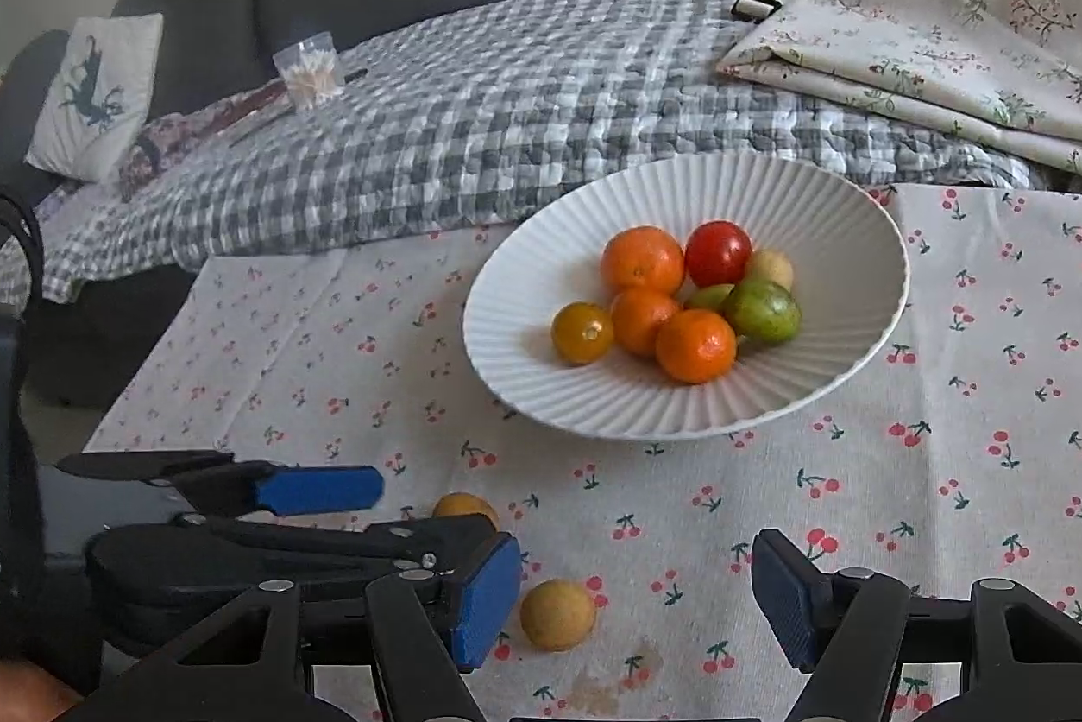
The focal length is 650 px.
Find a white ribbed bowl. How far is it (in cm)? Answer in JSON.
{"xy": [839, 238], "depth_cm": 30.9}
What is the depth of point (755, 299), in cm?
27.0
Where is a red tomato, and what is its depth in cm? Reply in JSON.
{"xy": [720, 246], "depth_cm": 31.5}
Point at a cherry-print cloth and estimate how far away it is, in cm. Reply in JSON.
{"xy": [1078, 414], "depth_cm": 23.7}
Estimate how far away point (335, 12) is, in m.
0.856
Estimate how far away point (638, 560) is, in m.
0.246
